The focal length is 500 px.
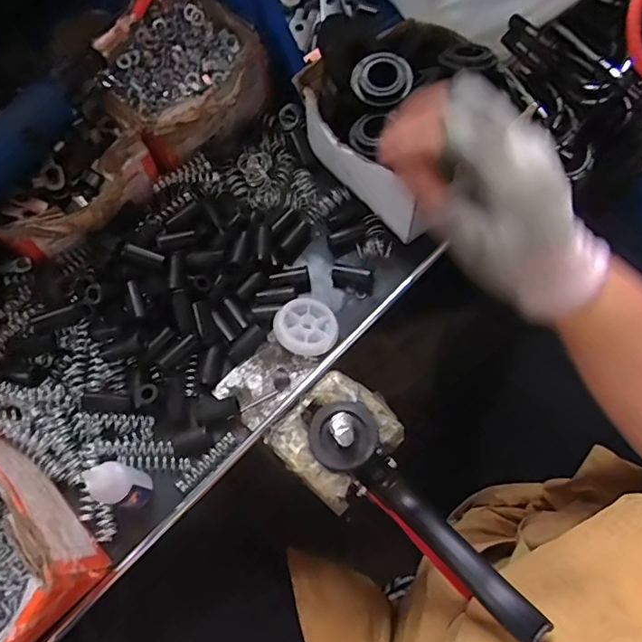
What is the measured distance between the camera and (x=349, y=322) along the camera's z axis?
1.371 ft

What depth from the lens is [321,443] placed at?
1.129ft

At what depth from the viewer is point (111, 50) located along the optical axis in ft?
1.302

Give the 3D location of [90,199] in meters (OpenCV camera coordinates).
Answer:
(-0.191, -0.100, 0.412)

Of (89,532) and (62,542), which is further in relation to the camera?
(89,532)

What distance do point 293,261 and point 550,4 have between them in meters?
0.291

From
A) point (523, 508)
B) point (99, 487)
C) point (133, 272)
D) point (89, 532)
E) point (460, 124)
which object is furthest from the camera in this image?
point (523, 508)

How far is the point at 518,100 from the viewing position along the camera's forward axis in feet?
1.324

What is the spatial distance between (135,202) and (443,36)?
296 mm

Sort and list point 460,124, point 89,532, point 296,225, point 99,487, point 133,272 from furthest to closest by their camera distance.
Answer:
point 296,225
point 133,272
point 89,532
point 99,487
point 460,124

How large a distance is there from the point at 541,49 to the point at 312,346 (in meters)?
0.305

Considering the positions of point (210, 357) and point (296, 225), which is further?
point (296, 225)

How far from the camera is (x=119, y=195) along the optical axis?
0.406 m

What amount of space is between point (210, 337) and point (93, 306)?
90 mm

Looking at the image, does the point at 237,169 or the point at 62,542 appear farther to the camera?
the point at 237,169

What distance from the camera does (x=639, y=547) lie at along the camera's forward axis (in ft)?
0.905

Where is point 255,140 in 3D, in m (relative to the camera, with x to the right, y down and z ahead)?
(-0.061, -0.166, 0.464)

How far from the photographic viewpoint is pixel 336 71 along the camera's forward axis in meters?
0.404

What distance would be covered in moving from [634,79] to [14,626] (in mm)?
546

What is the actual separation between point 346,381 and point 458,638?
0.175 m

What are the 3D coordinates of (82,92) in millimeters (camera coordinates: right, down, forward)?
(-190, -181, 397)

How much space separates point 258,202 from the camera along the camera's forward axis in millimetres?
448

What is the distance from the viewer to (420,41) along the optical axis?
424 mm
